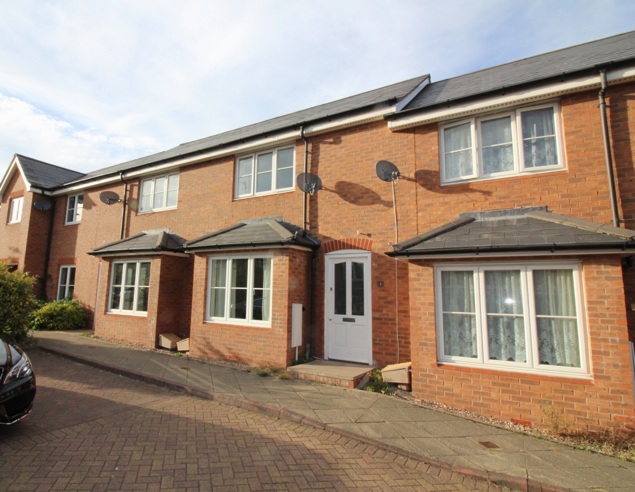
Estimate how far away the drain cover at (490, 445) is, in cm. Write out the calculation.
Endpoints: (476, 441), (500, 448)
Actual size ≈ 31.1 cm
Size in pixels = sqrt((500 - 476)^2 + (448 - 441)^2) = 25 px
Focal length ≈ 360 px
Distance from the camera = focal length * actual size / size in pixels = 360 * 31.1 / 25 = 447.8 cm
